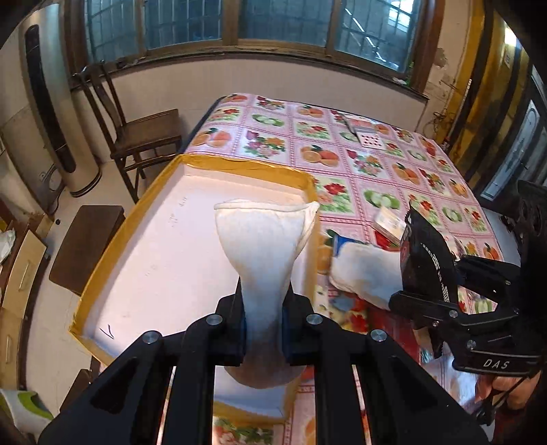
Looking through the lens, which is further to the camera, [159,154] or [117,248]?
[159,154]

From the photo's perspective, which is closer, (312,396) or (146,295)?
(312,396)

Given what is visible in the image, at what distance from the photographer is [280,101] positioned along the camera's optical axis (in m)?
0.621

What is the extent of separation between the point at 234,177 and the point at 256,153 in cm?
10.7

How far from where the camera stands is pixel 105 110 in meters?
0.771

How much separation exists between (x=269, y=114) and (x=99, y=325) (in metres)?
0.599

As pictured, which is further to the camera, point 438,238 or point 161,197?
point 161,197

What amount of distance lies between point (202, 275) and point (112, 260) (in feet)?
0.382

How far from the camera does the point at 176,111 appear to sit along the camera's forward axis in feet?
3.812

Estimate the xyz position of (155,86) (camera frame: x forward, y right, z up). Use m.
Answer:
(1.072, -0.733, 0.942)

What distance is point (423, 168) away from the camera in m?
0.477

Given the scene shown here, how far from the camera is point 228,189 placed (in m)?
0.333

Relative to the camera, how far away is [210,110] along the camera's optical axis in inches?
21.84

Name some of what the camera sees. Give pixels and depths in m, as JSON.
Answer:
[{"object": "bench", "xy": [88, 245], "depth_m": 0.559}, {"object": "white cloth", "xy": [265, 239], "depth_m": 0.108}, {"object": "yellow-edged tray", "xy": [191, 164], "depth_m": 0.334}]

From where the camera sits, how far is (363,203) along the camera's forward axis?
357 mm

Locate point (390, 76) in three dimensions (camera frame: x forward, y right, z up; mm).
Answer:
(1000, 895, 1036)

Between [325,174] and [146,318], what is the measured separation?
38.9 cm

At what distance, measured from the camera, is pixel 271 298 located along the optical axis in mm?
93
